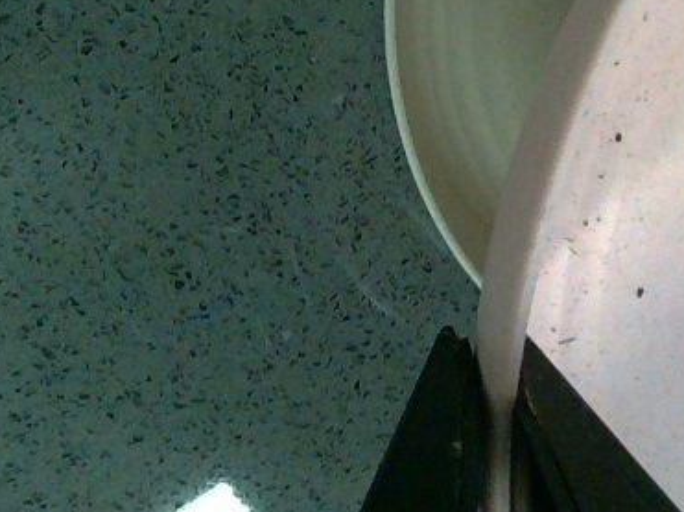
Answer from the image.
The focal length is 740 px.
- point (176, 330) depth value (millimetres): 206
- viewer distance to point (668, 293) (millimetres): 116
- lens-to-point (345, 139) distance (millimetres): 200
